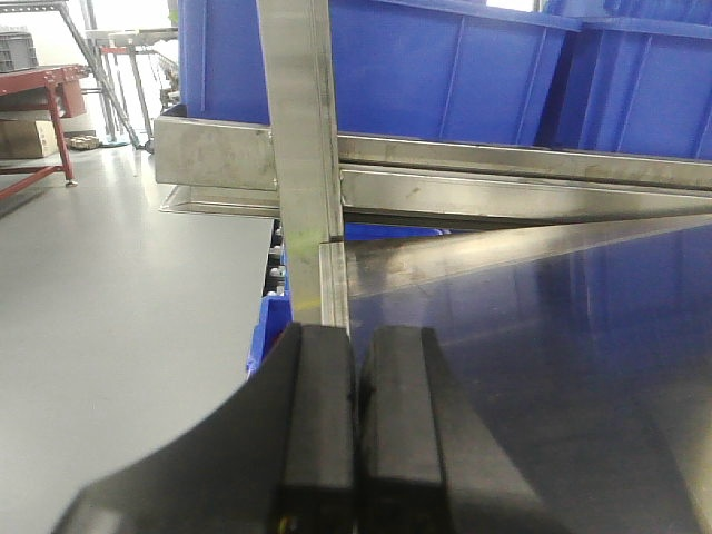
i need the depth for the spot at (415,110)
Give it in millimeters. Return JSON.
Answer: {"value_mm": 649}
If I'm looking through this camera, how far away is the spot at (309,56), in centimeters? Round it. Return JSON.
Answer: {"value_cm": 49}
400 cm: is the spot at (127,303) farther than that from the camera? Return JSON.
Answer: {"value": false}
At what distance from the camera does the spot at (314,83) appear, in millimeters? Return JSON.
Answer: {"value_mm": 495}
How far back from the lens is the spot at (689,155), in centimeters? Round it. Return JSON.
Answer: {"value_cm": 65}
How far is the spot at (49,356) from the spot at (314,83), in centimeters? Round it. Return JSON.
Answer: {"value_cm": 148}
